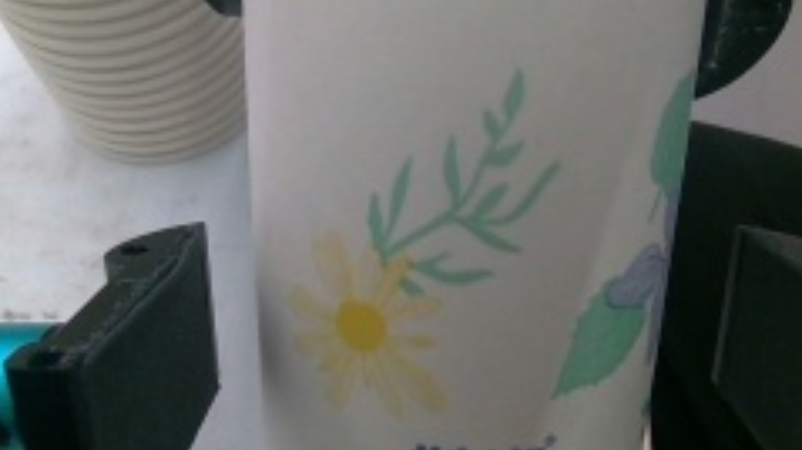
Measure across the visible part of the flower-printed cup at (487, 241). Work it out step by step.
Real size: about 4.7 cm
Endpoints: (256, 241), (672, 241)
Size in the image = 672 - 256 = 416 px
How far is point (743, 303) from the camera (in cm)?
10.0
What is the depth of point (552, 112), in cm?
6.9
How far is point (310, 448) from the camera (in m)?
0.09
